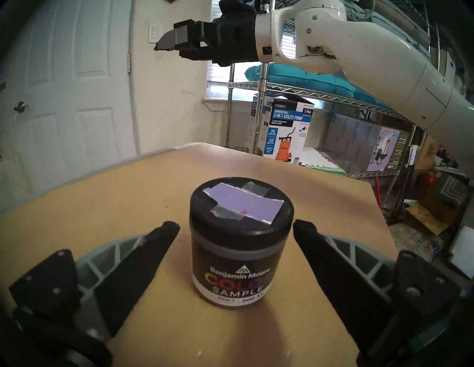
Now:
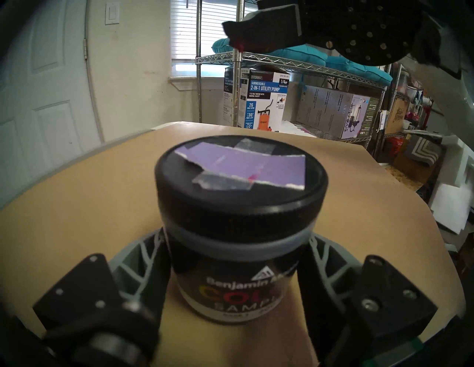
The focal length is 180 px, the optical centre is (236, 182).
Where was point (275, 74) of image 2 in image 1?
[299, 104]
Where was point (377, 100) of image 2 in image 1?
[407, 134]
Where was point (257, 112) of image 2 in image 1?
[278, 138]
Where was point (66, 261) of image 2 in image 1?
[78, 245]
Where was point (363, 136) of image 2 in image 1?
[391, 170]
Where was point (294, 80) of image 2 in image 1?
[324, 107]
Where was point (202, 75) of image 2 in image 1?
[233, 99]
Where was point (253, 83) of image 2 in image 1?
[276, 111]
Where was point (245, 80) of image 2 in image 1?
[269, 107]
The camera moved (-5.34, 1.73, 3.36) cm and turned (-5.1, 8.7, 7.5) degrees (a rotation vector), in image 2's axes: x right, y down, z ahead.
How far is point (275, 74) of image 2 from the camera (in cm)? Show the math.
In image 1: (299, 104)
Lens distortion: too large to triangulate
Estimated depth ≈ 68.3 cm
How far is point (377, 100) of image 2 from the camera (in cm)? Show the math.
In image 1: (407, 134)
Lens distortion: too large to triangulate
Estimated depth ≈ 110.4 cm
